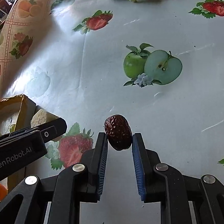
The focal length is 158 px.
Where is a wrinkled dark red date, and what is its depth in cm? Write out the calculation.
Position in the image: (118, 132)
Edges: (112, 115), (124, 149)
Size in pixels = √((124 − 112)² + (149 − 115)²) = 36 px
Physical size ≈ 3.0 cm
Distance = focal length × physical size ÷ size in pixels = 158 × 3.0 ÷ 36 = 13.2 cm
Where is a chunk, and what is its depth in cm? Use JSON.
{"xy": [40, 117], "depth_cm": 16.0}
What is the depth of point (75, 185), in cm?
6.5
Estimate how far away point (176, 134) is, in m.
0.171
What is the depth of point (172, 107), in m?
0.193
